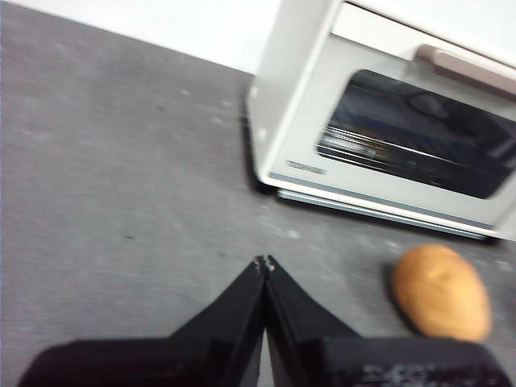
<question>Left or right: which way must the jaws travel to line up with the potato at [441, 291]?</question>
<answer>right</answer>
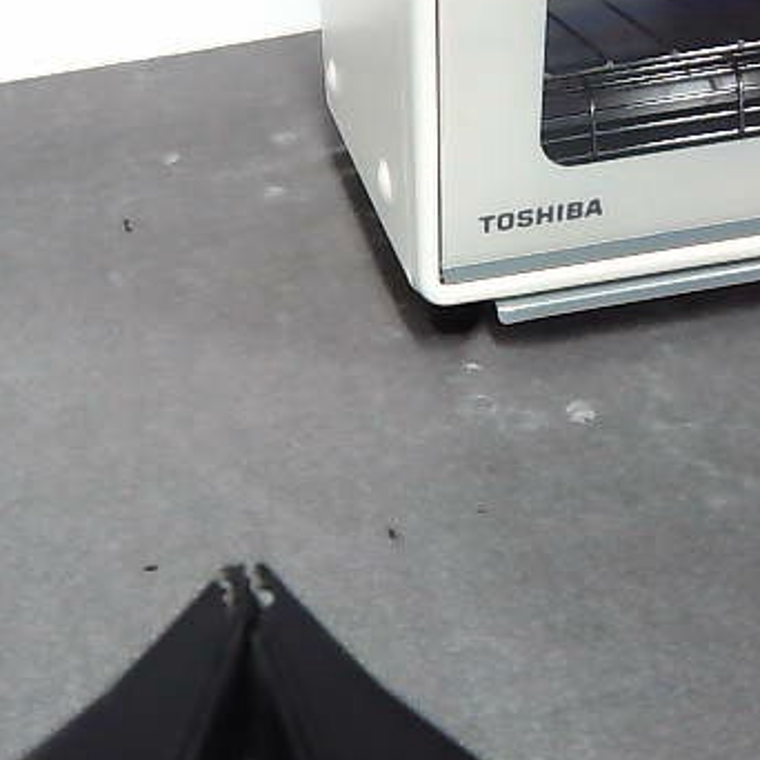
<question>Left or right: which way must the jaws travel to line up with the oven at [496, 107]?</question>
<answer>right</answer>
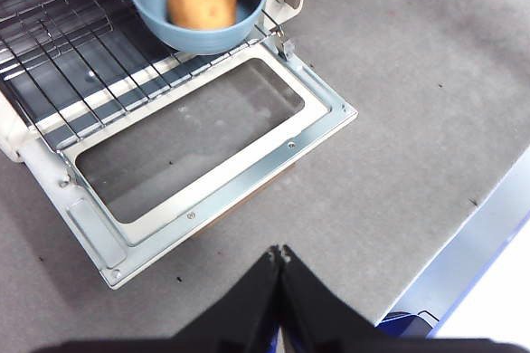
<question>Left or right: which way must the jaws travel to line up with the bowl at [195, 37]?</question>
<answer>left</answer>
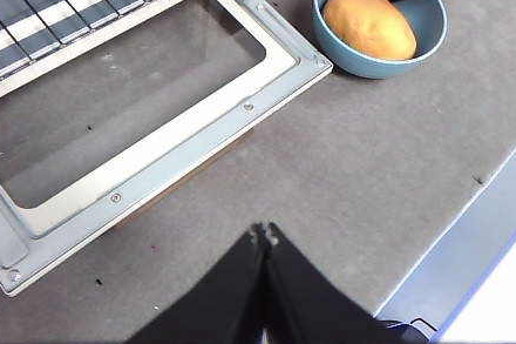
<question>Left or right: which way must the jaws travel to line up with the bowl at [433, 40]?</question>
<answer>right</answer>
